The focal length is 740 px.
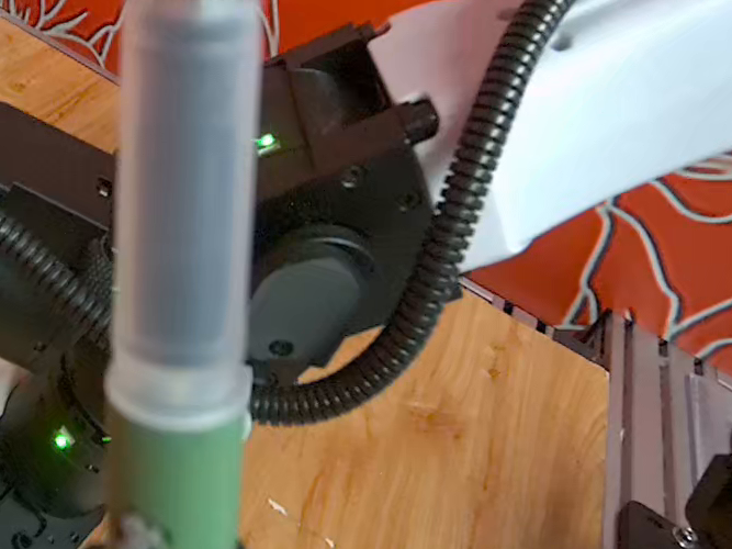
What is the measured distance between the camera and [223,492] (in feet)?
0.205

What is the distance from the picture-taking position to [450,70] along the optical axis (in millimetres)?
213

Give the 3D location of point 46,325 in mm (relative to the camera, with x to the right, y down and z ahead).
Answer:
(-96, 16, 212)

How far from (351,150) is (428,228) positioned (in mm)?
27

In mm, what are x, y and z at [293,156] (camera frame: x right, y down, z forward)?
(-20, -31, 207)

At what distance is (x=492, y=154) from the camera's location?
19.6cm

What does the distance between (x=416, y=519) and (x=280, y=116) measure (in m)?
0.334

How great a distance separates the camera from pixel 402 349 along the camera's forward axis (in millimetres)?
209

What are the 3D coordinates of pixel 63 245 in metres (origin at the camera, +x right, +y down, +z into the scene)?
(-0.087, -0.007, 0.202)

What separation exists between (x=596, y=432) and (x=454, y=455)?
0.134m

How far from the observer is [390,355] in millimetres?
210

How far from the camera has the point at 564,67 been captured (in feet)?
0.659

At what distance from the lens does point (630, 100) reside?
0.208 metres

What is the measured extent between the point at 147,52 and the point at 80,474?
0.250 m

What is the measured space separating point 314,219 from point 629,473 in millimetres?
482

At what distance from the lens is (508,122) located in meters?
0.196

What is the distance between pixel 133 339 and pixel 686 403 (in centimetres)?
71.8

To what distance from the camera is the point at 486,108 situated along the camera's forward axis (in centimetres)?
19.5
